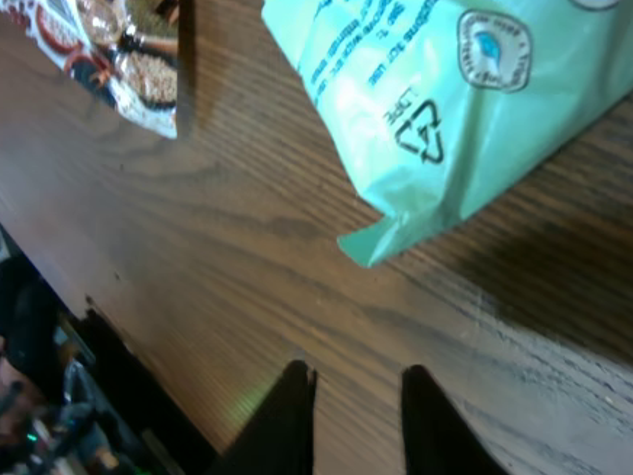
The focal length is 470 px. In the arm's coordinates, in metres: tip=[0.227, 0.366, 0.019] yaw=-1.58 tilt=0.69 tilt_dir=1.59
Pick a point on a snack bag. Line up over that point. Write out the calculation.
Snack bag: at (92, 3)
Where the gripper would land: (443, 319)
Error right in the image ≈ -0.104 m
Error up in the image ≈ 0.069 m
Image right, in the arm's axes = (cos(yaw), sin(yaw)) = (cos(-1.58), sin(-1.58)) = (-0.009, -1.000)
Image up, in the arm's axes = (-sin(yaw), cos(yaw)) = (1.000, -0.009)
Move = error right × image right + error up × image up = -0.104 × (-0.009, -1.000) + 0.069 × (1.000, -0.009) = (0.070, 0.103) m
New position = tip + move = (0.227, 0.366) + (0.070, 0.103) = (0.297, 0.469) m
Distance to move = √(0.070² + 0.103²) = 0.125 m
Lined up before moving (within 0.02 m)? 0.125 ≥ 0.02, so no
